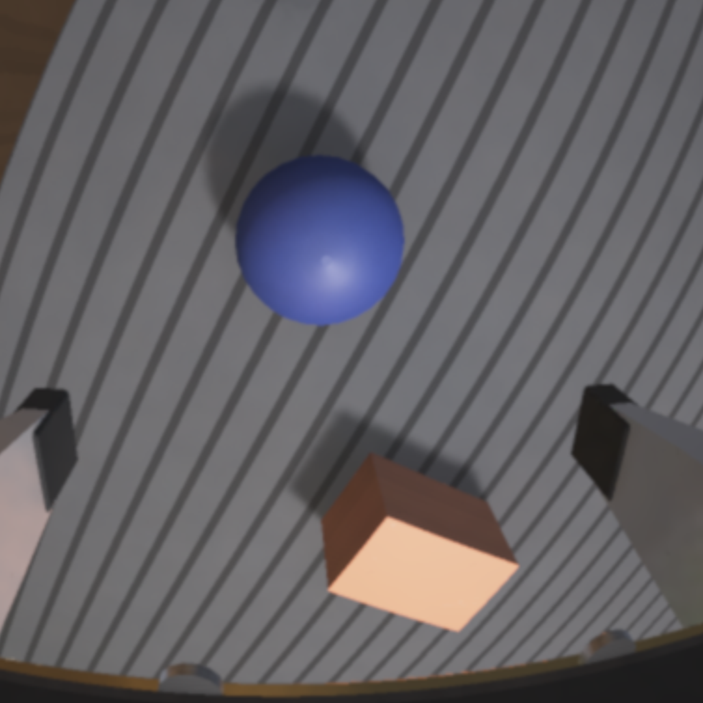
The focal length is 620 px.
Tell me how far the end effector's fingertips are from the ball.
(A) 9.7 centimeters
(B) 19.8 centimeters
(A) 9.7 centimeters
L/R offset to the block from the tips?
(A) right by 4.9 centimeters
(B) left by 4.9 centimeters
(A) right by 4.9 centimeters
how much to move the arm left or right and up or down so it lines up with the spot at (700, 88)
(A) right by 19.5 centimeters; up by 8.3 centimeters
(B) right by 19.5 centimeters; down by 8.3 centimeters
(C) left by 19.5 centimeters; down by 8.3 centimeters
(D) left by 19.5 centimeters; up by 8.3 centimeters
(A) right by 19.5 centimeters; up by 8.3 centimeters
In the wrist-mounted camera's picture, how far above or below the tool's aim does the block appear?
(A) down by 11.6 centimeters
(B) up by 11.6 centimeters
(A) down by 11.6 centimeters
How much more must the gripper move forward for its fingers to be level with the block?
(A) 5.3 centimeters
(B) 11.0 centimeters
(B) 11.0 centimeters
